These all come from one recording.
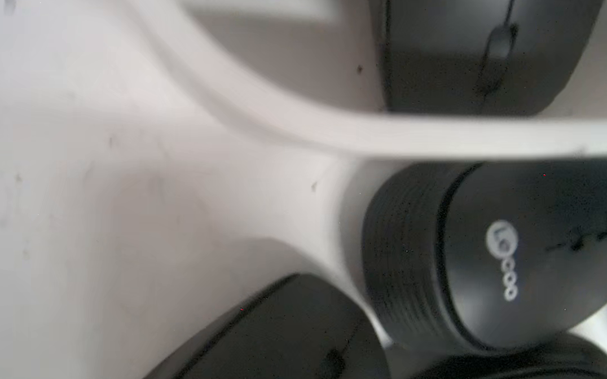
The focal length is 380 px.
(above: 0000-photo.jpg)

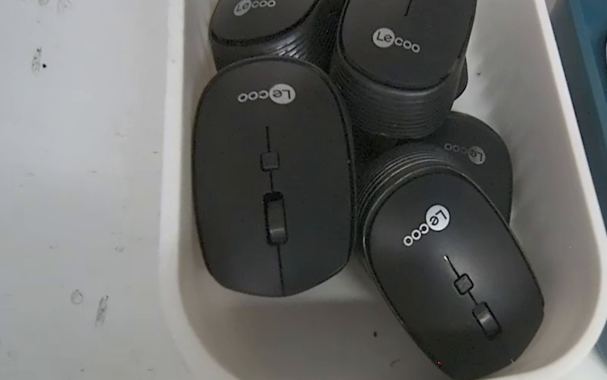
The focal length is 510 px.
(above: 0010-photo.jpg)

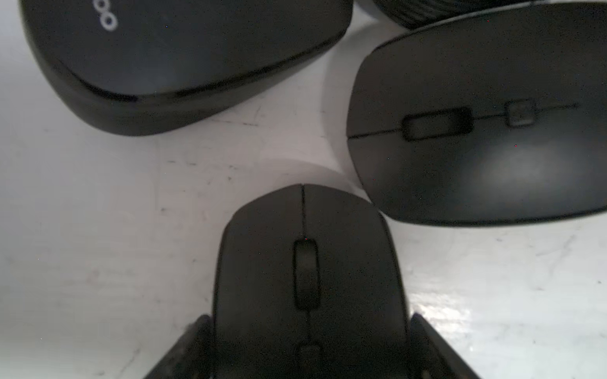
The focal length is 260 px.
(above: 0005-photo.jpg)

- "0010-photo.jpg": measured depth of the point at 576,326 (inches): 6.8
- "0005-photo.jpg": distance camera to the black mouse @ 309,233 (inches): 3.1
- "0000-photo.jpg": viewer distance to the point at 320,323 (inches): 4.2
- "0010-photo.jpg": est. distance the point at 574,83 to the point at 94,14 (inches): 9.4
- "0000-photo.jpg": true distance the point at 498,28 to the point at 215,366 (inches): 4.2
